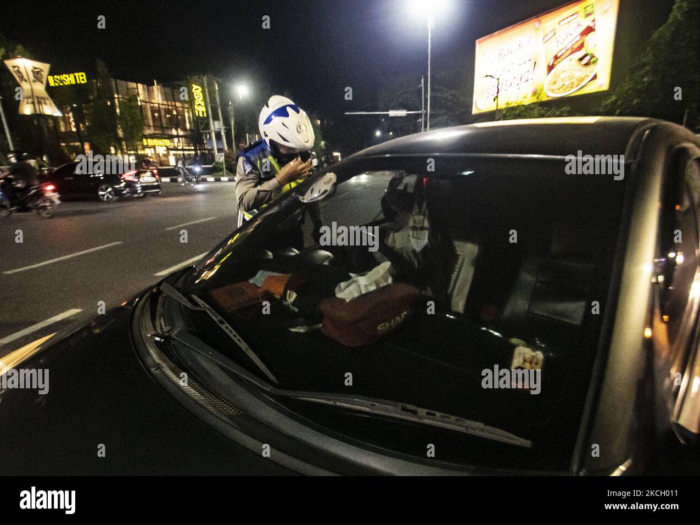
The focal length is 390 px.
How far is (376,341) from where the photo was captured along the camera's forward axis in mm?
1358

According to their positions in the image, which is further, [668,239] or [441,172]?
[441,172]

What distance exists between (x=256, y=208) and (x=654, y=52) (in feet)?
82.0

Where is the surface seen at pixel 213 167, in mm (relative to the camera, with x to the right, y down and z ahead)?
(-12438, -8661, 35786)

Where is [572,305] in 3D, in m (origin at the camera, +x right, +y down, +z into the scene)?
(0.73, 0.14, 1.29)

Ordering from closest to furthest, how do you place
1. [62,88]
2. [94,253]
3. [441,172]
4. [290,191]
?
[441,172]
[290,191]
[94,253]
[62,88]

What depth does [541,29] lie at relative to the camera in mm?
22660

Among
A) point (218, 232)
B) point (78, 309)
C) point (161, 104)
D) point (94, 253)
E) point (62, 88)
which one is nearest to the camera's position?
point (78, 309)

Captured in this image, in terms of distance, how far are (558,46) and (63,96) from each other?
39211 millimetres

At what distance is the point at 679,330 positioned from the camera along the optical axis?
130cm

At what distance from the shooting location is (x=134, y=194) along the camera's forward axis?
14.1m

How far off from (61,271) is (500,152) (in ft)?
19.6

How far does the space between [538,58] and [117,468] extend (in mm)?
28628

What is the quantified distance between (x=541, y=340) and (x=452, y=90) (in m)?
48.5

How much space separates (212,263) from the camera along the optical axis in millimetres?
1790

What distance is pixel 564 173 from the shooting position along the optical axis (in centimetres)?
118

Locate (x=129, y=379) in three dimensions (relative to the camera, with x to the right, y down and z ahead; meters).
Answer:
(-0.66, 0.35, 1.17)

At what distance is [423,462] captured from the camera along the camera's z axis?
0.88 metres

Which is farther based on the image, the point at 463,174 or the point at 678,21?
the point at 678,21

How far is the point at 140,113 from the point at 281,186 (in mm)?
40514

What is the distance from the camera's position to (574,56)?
2127 centimetres

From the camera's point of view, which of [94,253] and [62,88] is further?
[62,88]

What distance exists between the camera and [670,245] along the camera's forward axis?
1183 mm
